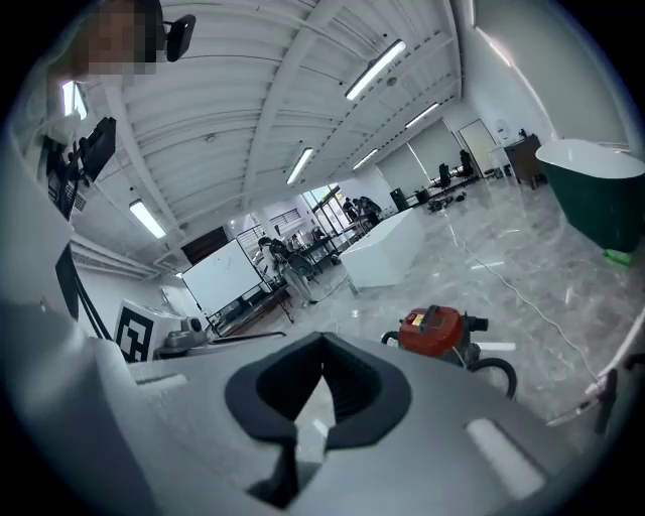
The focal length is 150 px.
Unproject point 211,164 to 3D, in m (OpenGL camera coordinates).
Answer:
(-1.861, 1.496, -1.895)

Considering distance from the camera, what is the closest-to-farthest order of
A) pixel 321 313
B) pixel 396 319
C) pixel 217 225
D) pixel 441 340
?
pixel 441 340 → pixel 396 319 → pixel 321 313 → pixel 217 225

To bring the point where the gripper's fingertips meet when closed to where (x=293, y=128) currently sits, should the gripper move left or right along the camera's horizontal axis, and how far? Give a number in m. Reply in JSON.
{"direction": "left", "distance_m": 0.577}

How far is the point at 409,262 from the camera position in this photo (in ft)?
6.167

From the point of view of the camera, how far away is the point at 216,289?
2.183 metres

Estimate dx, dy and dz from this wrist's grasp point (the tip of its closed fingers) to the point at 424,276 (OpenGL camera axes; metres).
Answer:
(1.091, -0.166, -1.375)

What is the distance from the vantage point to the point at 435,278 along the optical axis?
1.328m

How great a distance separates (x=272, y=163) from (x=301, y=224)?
10.048 ft

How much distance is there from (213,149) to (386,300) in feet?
10.207

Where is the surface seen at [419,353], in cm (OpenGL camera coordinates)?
(37.5, -38.5, -48.7)

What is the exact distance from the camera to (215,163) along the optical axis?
193.6 centimetres

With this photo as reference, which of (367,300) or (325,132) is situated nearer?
(367,300)

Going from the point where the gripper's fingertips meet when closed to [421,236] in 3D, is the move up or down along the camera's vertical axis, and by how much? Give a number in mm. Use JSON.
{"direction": "up", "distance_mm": 396}

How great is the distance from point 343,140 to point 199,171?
3.512 meters

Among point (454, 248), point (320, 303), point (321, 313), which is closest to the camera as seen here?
point (454, 248)

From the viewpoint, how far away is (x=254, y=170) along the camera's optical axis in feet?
8.243

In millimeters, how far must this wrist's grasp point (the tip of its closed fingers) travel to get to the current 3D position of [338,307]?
2012

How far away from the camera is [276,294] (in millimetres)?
3698

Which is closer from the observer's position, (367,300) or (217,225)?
(367,300)

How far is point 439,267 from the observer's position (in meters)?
1.434

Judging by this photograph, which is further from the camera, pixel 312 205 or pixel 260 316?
pixel 312 205

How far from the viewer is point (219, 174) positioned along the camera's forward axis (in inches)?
88.01

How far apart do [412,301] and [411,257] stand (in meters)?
0.871

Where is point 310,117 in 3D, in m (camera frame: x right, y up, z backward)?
(-0.269, 2.542, -2.184)

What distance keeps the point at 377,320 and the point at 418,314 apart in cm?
81.9

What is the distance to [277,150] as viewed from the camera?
2647mm

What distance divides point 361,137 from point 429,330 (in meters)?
5.115
